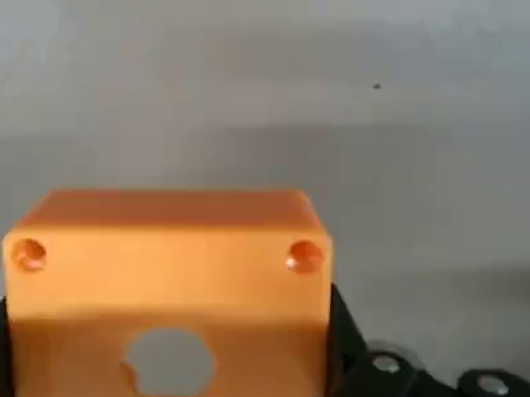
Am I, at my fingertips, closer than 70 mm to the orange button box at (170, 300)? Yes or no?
yes
